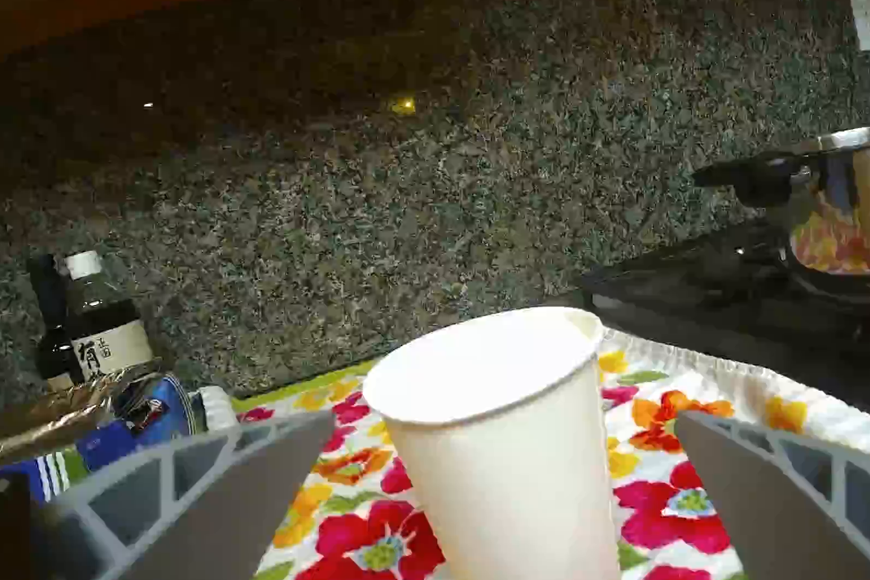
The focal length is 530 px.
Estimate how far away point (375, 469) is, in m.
0.34
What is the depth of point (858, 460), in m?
0.07
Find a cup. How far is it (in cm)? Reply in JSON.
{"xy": [509, 504], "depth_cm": 15.2}
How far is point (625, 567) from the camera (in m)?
0.21
